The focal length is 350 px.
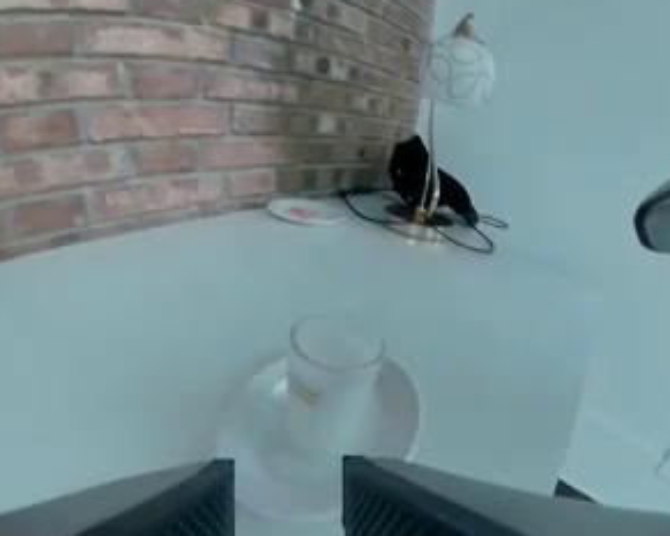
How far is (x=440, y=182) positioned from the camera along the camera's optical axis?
0.80 m

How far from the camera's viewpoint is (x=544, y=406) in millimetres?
297

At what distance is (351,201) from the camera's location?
82.1 centimetres

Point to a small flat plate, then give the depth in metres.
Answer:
[302, 210], 0.678 metres

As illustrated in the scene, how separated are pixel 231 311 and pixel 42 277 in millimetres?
249

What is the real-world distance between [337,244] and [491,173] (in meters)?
0.59

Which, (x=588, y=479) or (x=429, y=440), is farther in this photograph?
(x=588, y=479)

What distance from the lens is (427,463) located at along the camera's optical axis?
224mm

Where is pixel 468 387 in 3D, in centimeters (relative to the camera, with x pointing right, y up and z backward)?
(12.6, -10.9, -30.6)

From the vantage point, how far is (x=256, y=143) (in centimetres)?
62.0

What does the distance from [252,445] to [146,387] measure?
0.334 feet

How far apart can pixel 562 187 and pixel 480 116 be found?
28.5 cm

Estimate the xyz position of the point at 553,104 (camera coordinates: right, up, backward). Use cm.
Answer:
(55.0, 41.0, -77.9)

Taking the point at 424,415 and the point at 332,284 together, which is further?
the point at 332,284

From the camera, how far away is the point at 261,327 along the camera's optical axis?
13.20 inches

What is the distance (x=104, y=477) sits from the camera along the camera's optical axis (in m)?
0.16

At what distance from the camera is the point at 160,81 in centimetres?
44.1

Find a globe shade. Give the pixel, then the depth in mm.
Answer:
(454,67), 504 mm

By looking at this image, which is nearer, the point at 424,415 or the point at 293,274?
the point at 424,415
